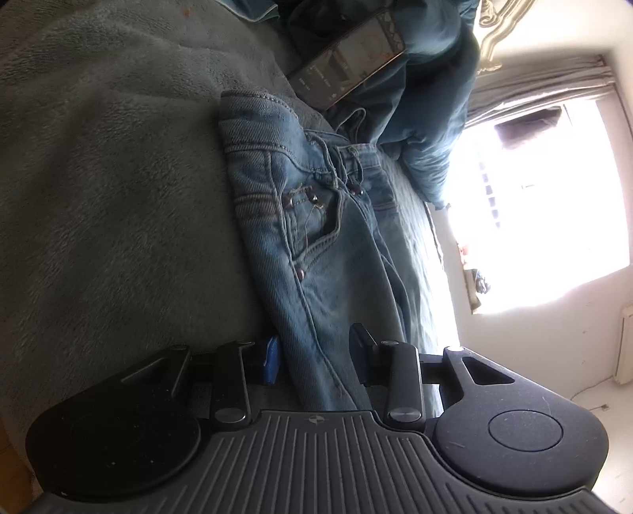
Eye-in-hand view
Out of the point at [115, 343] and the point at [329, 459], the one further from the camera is the point at [115, 343].
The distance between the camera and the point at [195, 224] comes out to 10 centimetres.
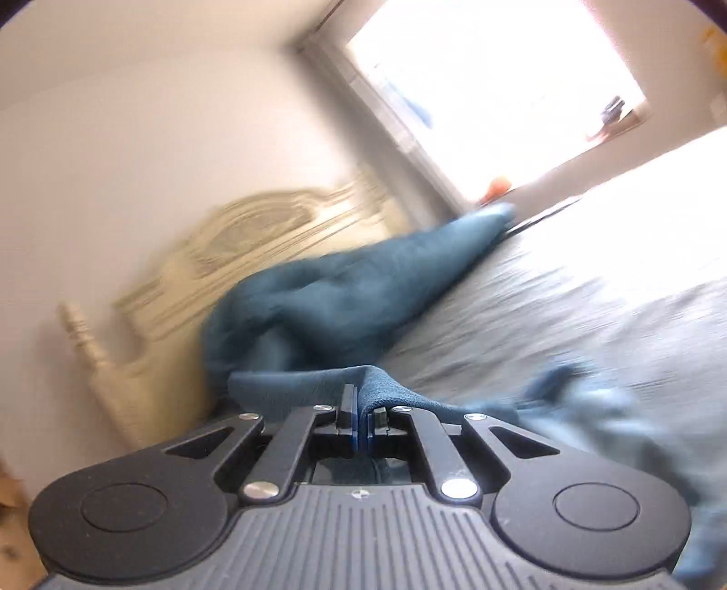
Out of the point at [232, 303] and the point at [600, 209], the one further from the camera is the point at [232, 303].
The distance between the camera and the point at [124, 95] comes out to 118 centimetres.
